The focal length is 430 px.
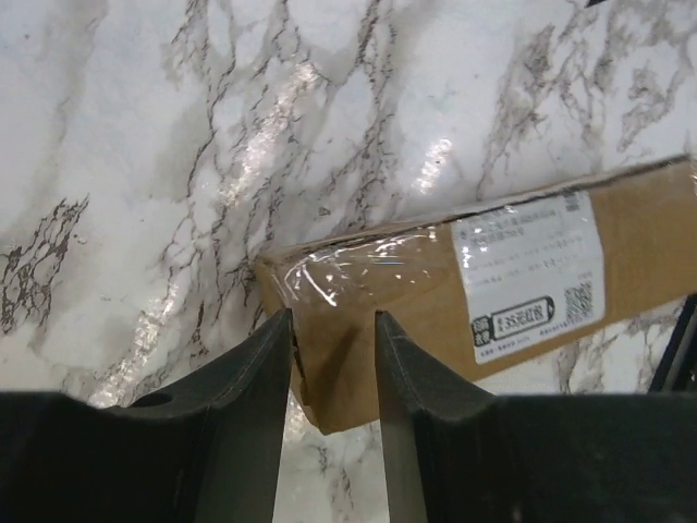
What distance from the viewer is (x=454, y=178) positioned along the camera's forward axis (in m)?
0.265

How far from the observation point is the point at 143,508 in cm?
4.5

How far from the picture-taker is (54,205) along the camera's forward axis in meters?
0.200

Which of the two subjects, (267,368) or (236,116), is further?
(236,116)

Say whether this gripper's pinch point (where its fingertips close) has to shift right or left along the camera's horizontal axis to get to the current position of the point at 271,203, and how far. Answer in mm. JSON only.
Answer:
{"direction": "left", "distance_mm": 37}

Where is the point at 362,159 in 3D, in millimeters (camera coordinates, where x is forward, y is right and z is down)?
(247, 6, -62)

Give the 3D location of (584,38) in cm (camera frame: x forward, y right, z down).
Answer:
(29.7, 16.4, -16.1)

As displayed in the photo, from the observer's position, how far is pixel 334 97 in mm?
242

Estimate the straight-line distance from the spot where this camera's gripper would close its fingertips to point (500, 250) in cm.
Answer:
8.2

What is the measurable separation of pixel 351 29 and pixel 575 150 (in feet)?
0.568

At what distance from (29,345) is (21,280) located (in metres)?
0.031

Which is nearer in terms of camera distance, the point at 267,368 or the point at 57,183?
the point at 267,368

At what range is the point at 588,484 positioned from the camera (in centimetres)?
2.9

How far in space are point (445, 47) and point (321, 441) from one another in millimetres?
248

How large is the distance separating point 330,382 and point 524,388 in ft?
0.603

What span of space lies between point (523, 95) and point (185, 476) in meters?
0.299

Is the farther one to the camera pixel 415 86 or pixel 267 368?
pixel 415 86

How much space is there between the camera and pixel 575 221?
196 mm

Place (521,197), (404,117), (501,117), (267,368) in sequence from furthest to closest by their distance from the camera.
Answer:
1. (501,117)
2. (404,117)
3. (521,197)
4. (267,368)

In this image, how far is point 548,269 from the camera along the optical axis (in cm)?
19.0

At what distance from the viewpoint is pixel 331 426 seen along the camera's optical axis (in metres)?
0.149

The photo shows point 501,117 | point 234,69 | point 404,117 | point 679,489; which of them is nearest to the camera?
point 679,489

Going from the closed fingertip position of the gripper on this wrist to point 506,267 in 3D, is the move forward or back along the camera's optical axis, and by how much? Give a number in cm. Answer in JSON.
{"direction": "forward", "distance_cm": 3.3}

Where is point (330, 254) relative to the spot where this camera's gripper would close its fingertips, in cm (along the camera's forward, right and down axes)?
(0.3, -0.1, -2.3)

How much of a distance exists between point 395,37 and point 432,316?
180mm

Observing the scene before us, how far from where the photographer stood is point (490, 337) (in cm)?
17.7

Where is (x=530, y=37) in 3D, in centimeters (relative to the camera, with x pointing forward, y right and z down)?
(28.3, 12.0, -15.4)
